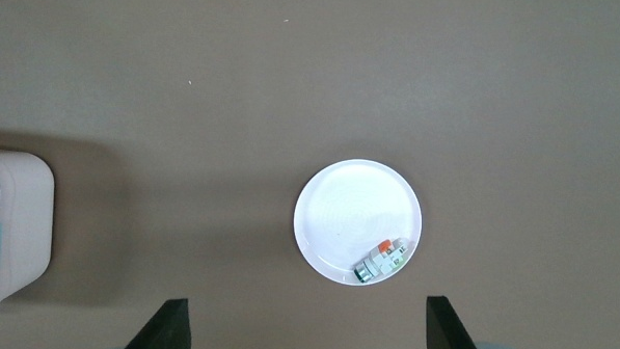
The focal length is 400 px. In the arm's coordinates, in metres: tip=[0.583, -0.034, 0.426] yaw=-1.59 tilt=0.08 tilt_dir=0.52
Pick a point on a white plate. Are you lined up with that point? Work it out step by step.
White plate: at (356, 204)
Where the gripper would land: (336, 184)
Error right in the image ≈ 0.030 m
Error up in the image ≈ -0.029 m
Image right, in the arm's axes = (cos(yaw), sin(yaw)) = (cos(-1.59), sin(-1.59)) = (-0.019, -1.000)
Image up, in the arm's axes = (-sin(yaw), cos(yaw)) = (1.000, -0.019)
Move = error right · image right + error up · image up = 0.030 · (-0.019, -1.000) + (-0.029) · (1.000, -0.019) = (-0.030, -0.029) m
Goal = tip + move = (0.583, -0.034) + (-0.030, -0.029) = (0.553, -0.063) m
Distance to move = √((-0.030)² + (-0.029)²) = 0.042 m
Lined up (within 0.02 m)? 0.042 ≥ 0.02, so no
